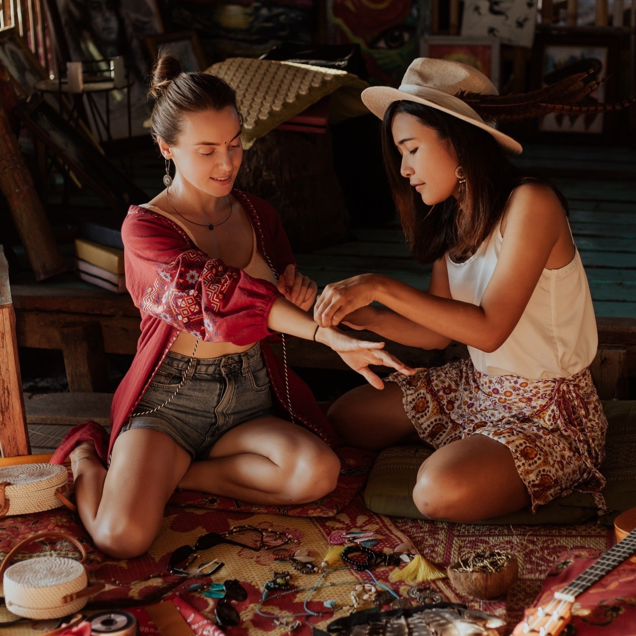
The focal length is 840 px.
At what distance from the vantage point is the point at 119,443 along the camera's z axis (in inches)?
99.7

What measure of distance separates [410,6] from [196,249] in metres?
6.06

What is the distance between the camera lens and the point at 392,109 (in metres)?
2.55

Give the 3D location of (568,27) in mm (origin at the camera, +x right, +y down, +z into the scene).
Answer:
(2241, -2597, 7527)

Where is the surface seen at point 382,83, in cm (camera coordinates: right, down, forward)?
(59, -217, 778)

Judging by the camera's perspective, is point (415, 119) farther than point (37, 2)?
No

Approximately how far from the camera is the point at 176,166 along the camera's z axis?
263 centimetres

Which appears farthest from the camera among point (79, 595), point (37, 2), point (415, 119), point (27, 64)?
point (37, 2)

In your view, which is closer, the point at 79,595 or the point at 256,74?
the point at 79,595

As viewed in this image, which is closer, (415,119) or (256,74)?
(415,119)

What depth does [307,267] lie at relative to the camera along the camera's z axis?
4430mm

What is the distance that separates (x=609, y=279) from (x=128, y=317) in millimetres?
2337

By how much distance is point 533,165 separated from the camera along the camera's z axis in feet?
21.8

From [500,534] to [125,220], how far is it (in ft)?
4.78

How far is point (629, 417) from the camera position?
3043 millimetres

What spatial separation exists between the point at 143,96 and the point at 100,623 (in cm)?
656

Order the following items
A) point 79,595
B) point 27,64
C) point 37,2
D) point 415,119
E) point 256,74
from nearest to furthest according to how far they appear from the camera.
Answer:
1. point 79,595
2. point 415,119
3. point 256,74
4. point 27,64
5. point 37,2

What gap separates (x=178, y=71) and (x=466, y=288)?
114cm

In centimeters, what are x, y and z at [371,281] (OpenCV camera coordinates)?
(15, -10, 236)

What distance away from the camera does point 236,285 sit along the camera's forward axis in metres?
2.37

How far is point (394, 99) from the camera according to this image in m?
2.58

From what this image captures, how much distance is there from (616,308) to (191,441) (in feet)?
6.76

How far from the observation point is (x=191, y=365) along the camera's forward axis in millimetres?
2627
